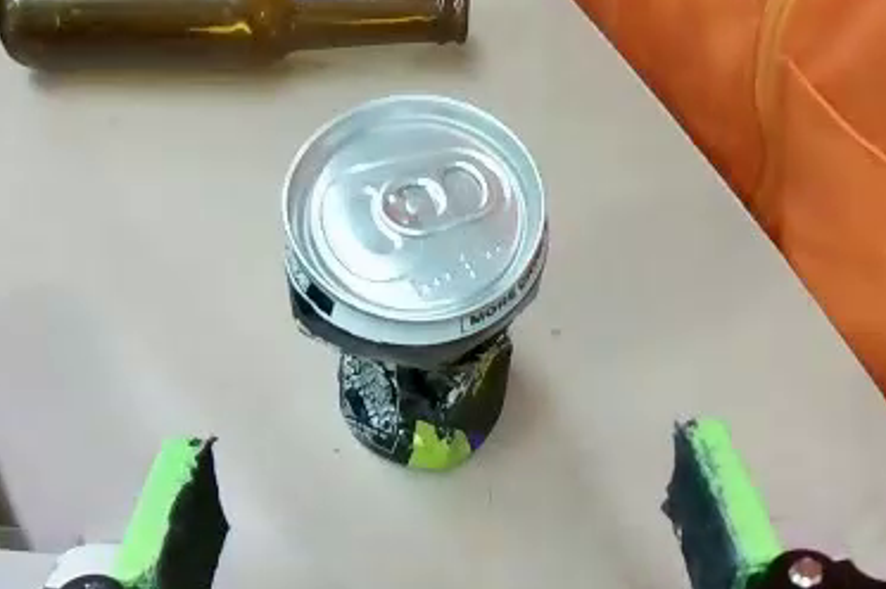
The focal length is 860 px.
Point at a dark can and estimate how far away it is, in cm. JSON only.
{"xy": [414, 195], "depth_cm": 17.8}
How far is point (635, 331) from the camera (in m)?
0.297
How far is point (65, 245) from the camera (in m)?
0.309
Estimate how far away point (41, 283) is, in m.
0.300
